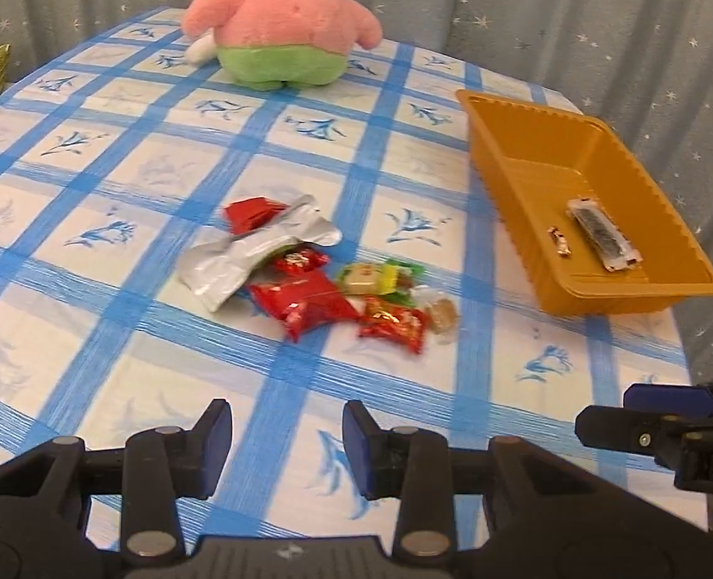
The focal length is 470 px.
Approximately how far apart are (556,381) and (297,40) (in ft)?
1.36

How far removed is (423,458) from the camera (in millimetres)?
89

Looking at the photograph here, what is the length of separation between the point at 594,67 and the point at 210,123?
0.70 metres

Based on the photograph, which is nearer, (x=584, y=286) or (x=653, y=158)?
(x=584, y=286)

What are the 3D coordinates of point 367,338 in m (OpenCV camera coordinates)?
(0.008, 0.032, 0.314)

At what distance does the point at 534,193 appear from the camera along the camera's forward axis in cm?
47.0

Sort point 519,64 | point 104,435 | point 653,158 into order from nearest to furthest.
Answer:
point 104,435
point 519,64
point 653,158

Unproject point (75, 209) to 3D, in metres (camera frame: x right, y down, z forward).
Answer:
(-0.235, -0.070, 0.341)

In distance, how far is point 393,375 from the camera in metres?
0.30

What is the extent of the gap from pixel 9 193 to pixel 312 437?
13.83 inches

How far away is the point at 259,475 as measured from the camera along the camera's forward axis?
23.7 cm

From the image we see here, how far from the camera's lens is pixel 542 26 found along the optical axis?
71.0 cm

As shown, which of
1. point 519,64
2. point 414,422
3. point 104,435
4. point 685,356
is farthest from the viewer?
point 519,64

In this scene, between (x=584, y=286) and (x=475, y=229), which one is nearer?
(x=584, y=286)

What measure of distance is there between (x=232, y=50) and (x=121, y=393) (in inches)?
15.45

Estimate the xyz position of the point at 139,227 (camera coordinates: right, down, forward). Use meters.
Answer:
(-0.171, -0.050, 0.340)

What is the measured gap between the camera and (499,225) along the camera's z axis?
0.43 metres

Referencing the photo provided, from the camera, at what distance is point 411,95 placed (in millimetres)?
584

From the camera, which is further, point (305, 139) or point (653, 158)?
point (653, 158)

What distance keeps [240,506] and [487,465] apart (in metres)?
0.18

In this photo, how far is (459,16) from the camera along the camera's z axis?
74.9 centimetres

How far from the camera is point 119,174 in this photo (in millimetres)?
379

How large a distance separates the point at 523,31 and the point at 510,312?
0.65m
